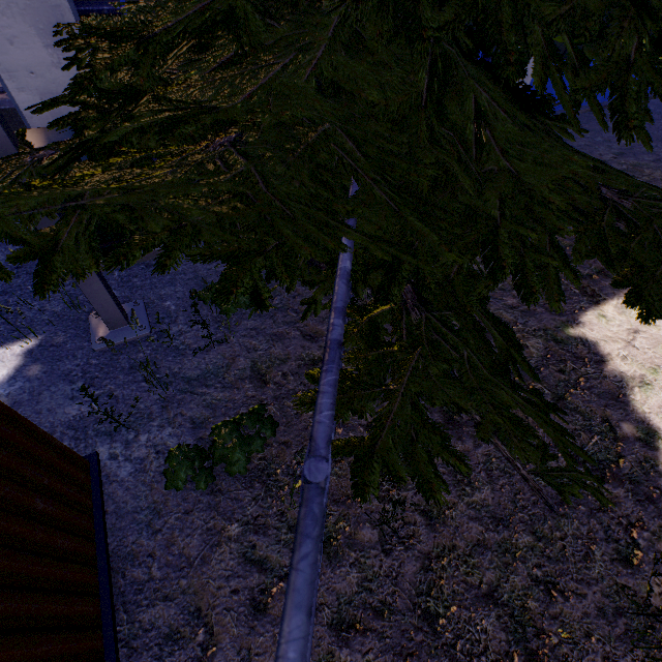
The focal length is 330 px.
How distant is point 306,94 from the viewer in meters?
1.47

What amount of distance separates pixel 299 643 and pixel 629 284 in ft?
5.26

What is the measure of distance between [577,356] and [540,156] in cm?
256

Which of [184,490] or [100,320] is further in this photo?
[100,320]

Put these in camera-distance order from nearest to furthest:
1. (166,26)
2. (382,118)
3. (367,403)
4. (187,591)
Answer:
(367,403)
(382,118)
(166,26)
(187,591)

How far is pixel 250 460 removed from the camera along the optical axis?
101 inches

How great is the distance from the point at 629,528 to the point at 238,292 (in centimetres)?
325

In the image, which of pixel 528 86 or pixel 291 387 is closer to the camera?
pixel 528 86

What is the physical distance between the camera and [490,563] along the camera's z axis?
2283mm

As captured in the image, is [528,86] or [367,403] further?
[528,86]

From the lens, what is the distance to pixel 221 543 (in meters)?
2.30

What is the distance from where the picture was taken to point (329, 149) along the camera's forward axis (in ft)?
3.87

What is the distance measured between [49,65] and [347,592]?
584 cm

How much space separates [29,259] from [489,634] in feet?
11.6

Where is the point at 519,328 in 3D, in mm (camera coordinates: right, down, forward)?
(2129, -29, 3732)

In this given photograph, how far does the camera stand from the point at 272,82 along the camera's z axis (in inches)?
61.7

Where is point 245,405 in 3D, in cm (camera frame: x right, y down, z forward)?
(-77, 68, 299)

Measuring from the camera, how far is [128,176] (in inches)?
39.0

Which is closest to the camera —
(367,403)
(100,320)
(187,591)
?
(367,403)

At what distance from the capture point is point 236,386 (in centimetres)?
311

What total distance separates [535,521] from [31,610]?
3.04 meters

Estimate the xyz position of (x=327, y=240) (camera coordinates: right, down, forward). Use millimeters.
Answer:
(-8, -190, 695)

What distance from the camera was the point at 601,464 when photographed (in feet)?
9.02
